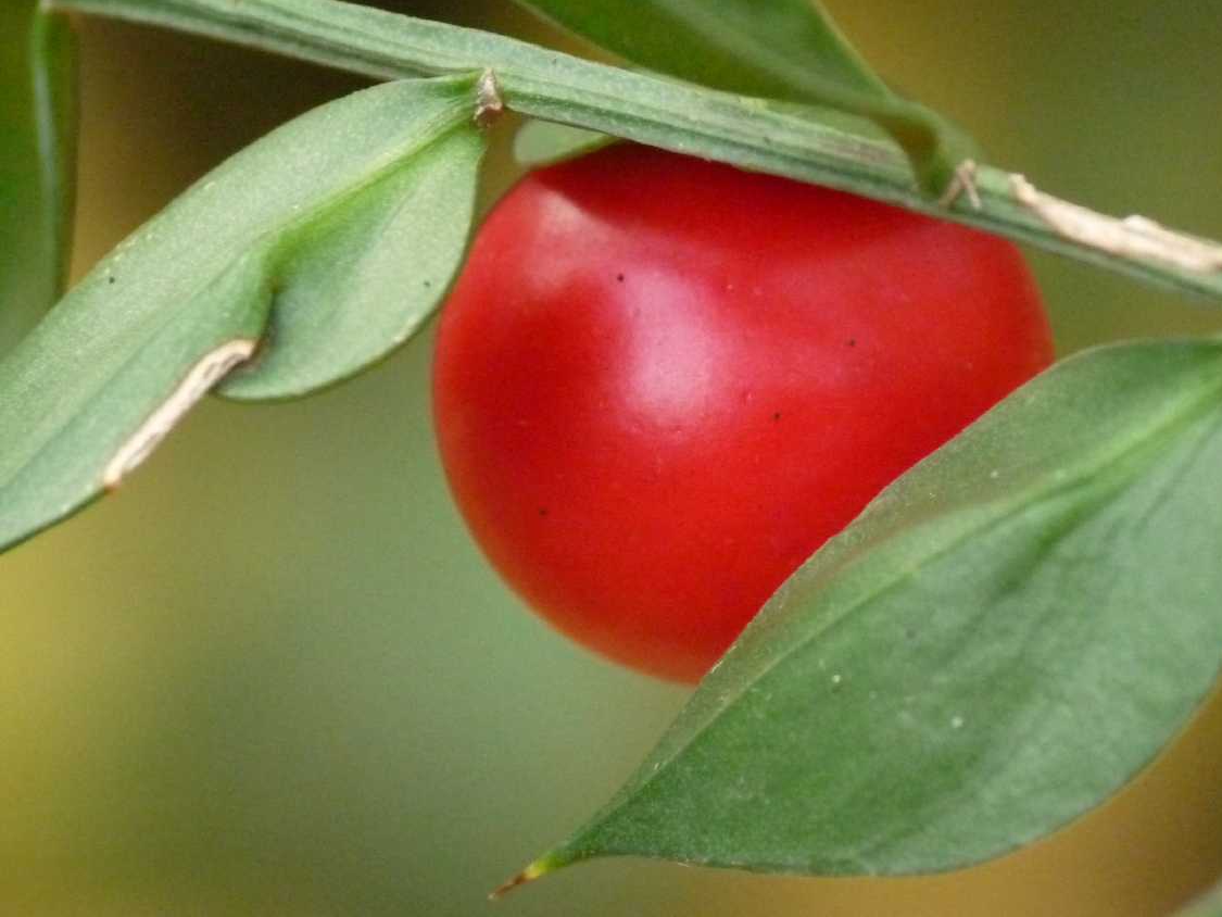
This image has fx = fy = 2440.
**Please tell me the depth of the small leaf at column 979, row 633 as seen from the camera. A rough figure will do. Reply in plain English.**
The depth is 4 cm.

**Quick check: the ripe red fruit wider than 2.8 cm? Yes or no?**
No

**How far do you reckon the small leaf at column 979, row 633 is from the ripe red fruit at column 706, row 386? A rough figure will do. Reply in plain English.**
Just about 1 cm.

